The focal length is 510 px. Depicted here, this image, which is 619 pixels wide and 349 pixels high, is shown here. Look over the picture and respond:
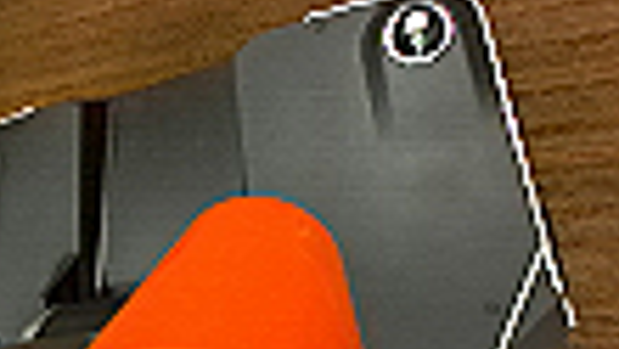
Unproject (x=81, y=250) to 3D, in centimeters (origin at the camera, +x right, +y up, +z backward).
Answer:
(-23.3, -7.8, -50.3)

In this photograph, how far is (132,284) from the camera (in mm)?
503

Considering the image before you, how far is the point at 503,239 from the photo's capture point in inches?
15.23

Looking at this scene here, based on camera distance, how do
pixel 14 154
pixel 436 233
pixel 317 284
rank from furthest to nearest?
pixel 14 154
pixel 436 233
pixel 317 284

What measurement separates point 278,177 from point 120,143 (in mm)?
225

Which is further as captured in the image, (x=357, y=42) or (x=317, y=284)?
(x=357, y=42)

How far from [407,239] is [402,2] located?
0.206 metres

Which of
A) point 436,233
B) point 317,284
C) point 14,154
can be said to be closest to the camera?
point 317,284

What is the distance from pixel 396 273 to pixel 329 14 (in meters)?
0.245

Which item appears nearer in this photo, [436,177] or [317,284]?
[317,284]

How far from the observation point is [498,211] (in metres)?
0.393

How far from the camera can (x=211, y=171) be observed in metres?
0.518

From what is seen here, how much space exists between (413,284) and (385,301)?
2.5 cm

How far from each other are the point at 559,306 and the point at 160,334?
1.317 ft

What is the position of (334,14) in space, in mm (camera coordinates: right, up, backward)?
(23, 147, -480)

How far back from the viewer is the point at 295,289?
0.132 meters

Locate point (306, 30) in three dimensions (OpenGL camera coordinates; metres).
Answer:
(-0.003, 0.134, -0.485)

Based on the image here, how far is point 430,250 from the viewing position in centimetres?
39.8

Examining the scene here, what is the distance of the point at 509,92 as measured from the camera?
49.9 centimetres

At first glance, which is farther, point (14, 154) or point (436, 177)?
point (14, 154)

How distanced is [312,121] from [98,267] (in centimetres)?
27.2

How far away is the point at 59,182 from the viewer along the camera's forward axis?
1.749 feet

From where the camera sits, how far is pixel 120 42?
74.9 cm
